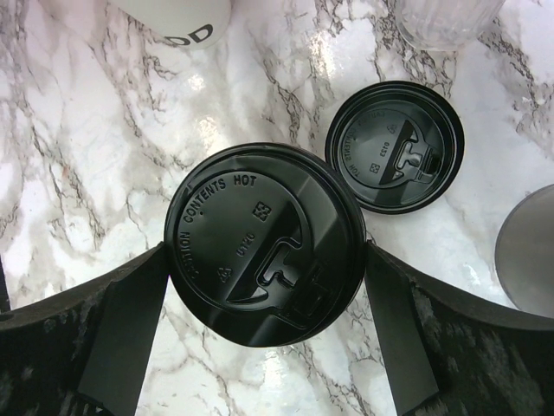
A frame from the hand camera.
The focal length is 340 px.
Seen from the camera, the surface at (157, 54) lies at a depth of 28.9 centimeters.
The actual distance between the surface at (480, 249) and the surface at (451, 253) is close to 2.0 centimeters.
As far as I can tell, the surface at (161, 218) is 29.1 centimeters from the camera.
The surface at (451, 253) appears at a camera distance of 24.6 centimeters.
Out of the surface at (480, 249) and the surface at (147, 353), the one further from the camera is the surface at (480, 249).
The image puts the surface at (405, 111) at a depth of 24.2 centimeters.
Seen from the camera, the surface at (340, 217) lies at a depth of 13.6 centimeters.
